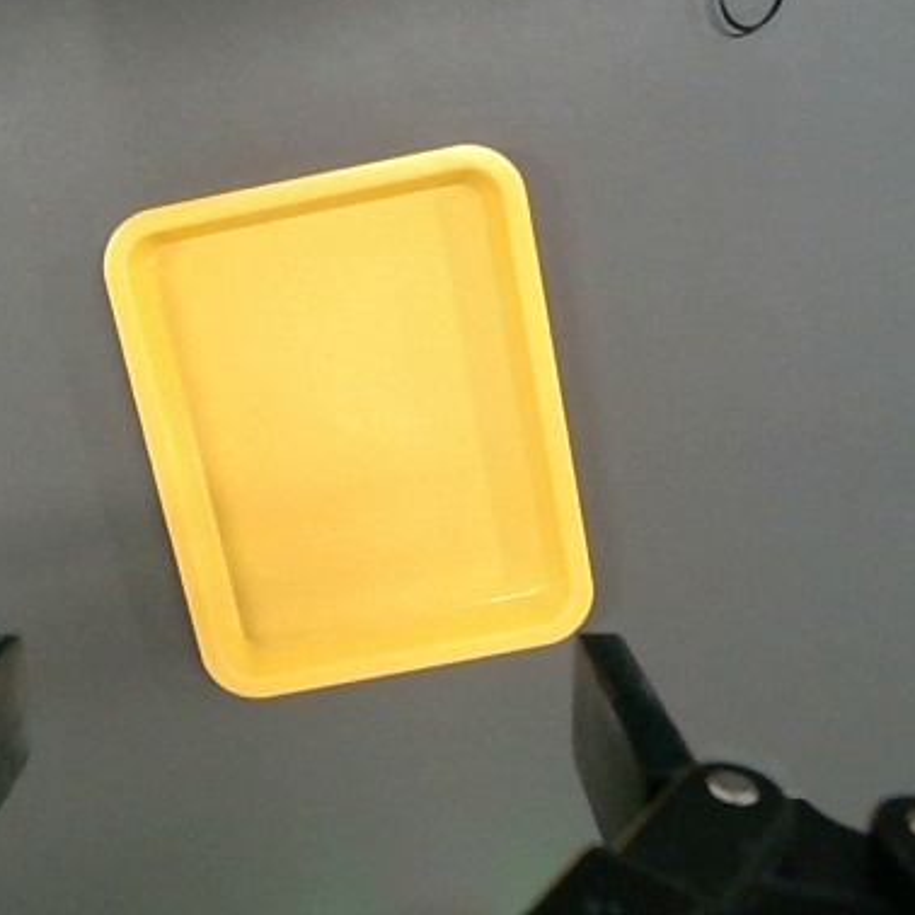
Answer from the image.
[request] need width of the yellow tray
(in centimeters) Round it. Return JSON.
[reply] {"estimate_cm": 26}
